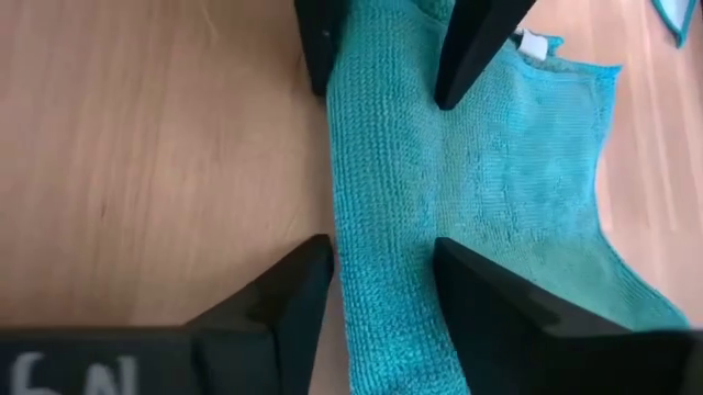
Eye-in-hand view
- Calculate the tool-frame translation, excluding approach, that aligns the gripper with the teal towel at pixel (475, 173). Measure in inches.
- right 1.3 in, then up 0.7 in
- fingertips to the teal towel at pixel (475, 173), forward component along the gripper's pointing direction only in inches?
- approximately 1.0 in
